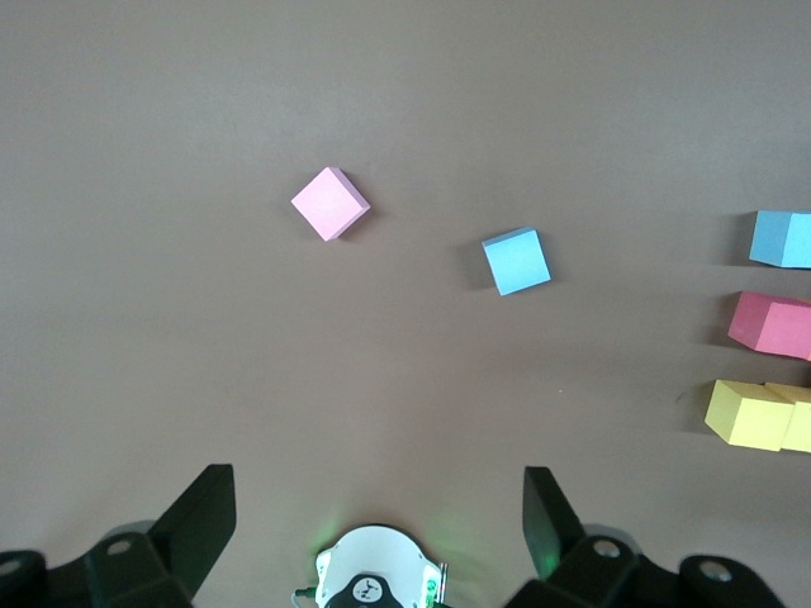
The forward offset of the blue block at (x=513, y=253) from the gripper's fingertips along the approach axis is 15.9 inches.
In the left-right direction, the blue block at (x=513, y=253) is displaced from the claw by 5.0 inches to the right.
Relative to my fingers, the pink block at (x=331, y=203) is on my left.
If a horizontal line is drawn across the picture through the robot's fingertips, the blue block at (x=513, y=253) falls above it.
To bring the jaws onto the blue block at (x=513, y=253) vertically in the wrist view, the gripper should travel 3.6 inches up.
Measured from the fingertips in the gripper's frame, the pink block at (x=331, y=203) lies 3.2 inches to the left, 5.8 inches up and 16.3 inches forward.
